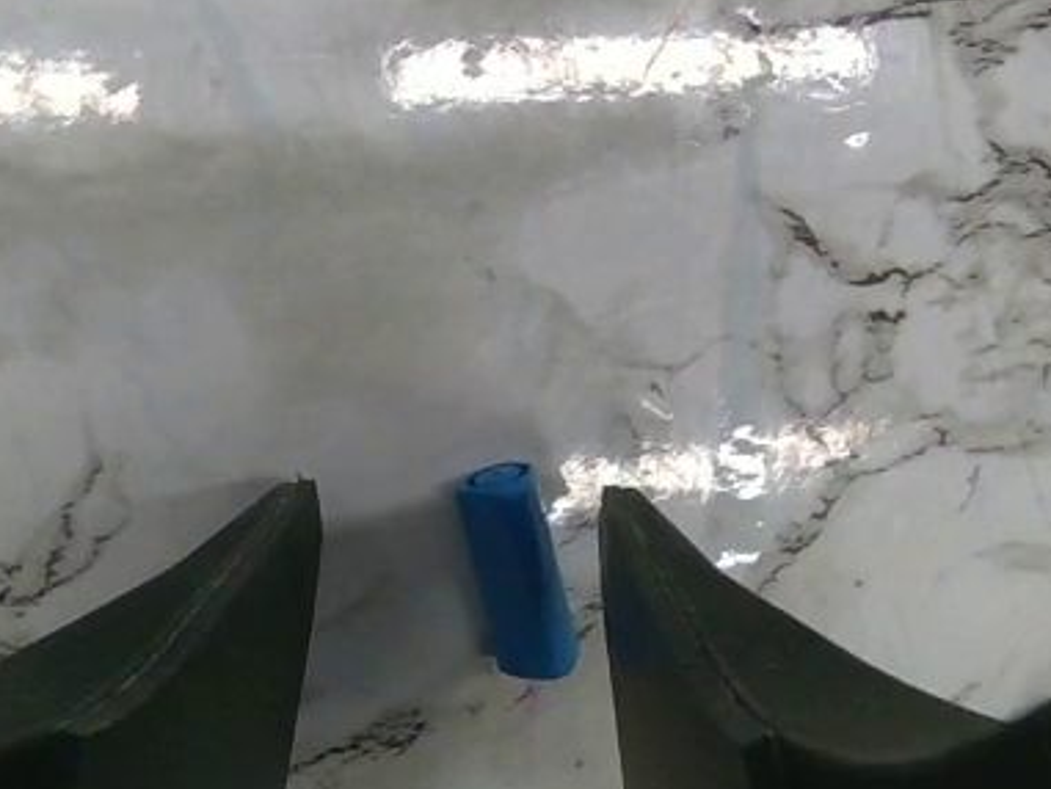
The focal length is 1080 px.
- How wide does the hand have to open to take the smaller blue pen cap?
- 0.012 m.
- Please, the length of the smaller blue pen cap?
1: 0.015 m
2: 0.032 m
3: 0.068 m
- 2: 0.032 m
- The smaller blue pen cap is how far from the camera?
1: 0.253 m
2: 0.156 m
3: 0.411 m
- 2: 0.156 m
